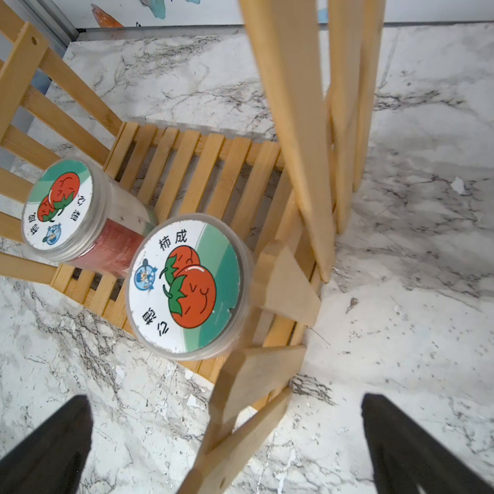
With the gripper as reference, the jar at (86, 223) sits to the left.
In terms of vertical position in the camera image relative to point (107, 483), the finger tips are further up.
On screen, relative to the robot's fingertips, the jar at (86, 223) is higher.
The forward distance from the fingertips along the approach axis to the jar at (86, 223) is 0.132 meters.
